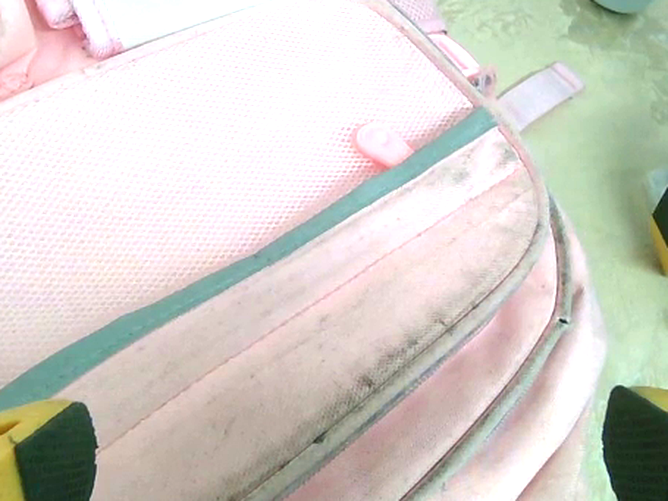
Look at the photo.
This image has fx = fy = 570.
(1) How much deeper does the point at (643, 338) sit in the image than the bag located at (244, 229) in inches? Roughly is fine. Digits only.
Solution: 6
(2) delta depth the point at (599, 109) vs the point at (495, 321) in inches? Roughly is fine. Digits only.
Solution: 8
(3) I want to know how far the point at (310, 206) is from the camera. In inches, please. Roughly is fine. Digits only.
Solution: 8
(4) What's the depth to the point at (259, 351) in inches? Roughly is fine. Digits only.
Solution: 6
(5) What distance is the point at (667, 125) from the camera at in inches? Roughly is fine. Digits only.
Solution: 16
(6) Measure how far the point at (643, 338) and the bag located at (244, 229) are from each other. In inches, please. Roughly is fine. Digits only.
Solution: 10
